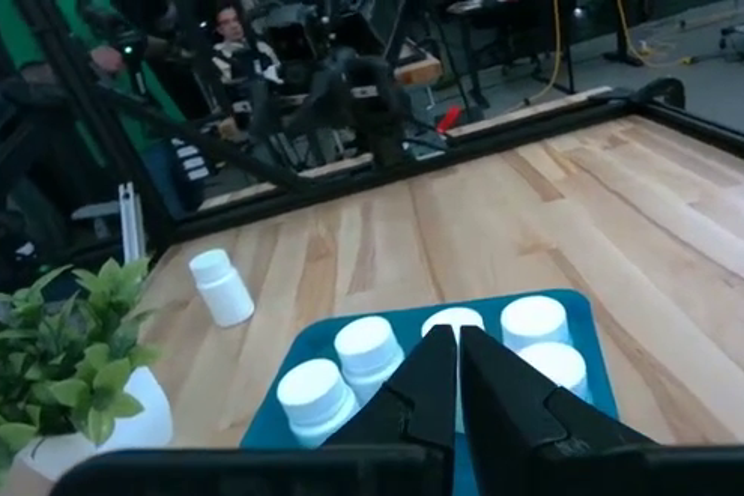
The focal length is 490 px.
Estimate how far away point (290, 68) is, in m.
0.515
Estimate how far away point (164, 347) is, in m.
0.483
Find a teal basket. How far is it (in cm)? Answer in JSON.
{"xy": [266, 435], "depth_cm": 26.0}
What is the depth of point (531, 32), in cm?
435.0
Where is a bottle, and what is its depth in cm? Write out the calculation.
Location: (313, 393)
Edges: (289, 417), (343, 382)
Size in the image = √((343 - 289)² + (417 - 382)²) = 64 px
Physical size ≈ 3.3 cm
Distance = focal length · physical size / size in the image = 490 · 3.3 / 64 = 25.3 cm
